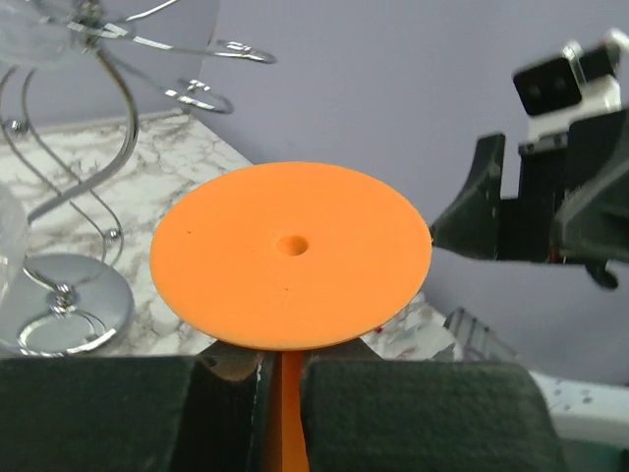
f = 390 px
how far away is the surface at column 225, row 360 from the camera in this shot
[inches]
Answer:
3 inches
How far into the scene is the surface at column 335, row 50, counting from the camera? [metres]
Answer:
0.71 metres
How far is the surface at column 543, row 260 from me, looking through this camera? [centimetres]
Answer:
26 centimetres
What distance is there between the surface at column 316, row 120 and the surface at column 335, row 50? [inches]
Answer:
5 inches
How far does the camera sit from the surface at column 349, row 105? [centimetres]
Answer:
73 centimetres
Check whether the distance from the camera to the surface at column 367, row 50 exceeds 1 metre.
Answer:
no
